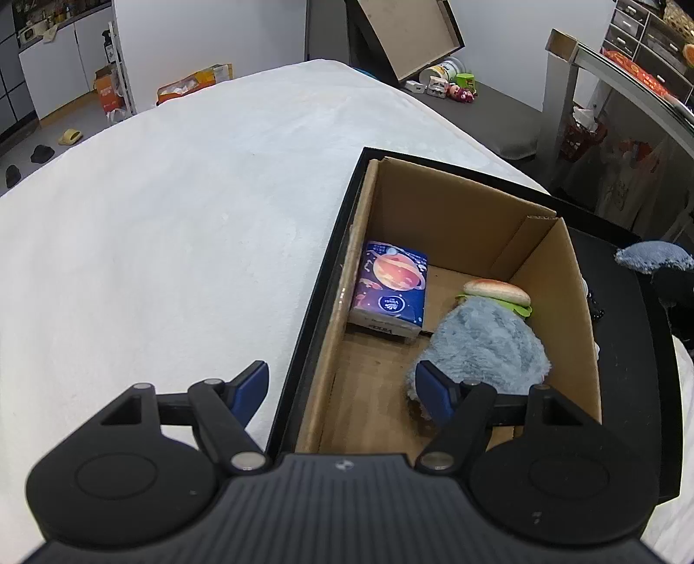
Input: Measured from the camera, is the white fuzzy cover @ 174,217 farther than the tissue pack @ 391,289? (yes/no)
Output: yes
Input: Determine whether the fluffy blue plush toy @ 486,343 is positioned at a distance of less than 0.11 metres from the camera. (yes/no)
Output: no
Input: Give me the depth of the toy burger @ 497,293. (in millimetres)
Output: roughly 216 millimetres
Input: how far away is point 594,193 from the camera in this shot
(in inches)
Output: roughly 26.2 inches
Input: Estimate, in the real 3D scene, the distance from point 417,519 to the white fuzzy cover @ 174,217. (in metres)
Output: roughly 0.349 metres
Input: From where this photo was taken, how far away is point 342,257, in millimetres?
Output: roughly 285 millimetres
